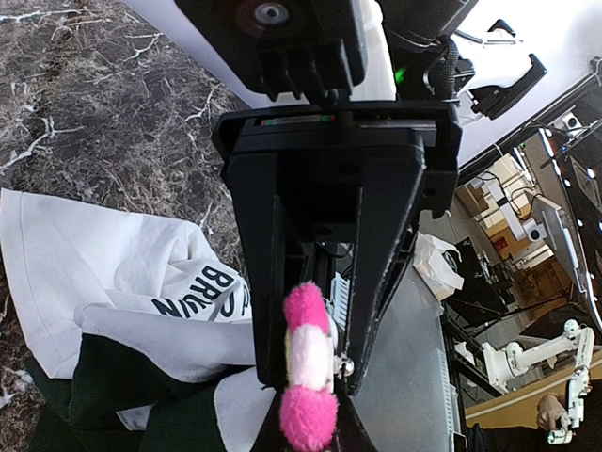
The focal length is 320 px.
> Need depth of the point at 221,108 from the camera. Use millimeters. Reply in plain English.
From where the picture was taken, the point at 221,108 is about 567 millimeters away.
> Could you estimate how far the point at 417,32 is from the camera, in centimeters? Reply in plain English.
In camera coordinates, the point at 417,32 has a depth of 13.3 centimeters.
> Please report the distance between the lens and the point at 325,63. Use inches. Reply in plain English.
Seen from the camera, the point at 325,63 lies at a depth of 3.2 inches.
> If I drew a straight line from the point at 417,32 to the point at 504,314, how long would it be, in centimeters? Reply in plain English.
A straight line from the point at 417,32 to the point at 504,314 would be 385.1 centimeters long.
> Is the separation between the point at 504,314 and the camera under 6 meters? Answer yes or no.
yes
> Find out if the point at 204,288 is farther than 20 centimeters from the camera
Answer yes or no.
yes
